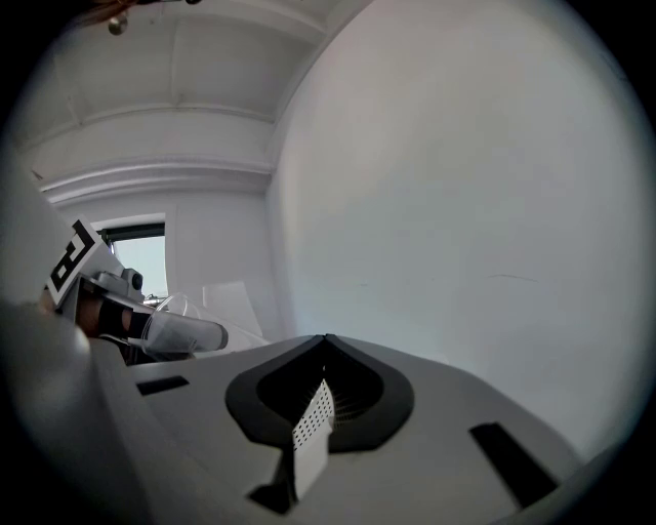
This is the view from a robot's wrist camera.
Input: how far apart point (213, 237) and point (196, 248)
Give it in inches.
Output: 7.9 in
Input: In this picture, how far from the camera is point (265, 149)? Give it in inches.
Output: 60.7 in
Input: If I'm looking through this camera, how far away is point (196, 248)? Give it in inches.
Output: 47.5 in
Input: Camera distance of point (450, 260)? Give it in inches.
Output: 12.2 in
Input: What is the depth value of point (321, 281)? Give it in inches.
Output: 31.0 in
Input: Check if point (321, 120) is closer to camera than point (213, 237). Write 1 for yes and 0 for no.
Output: 1
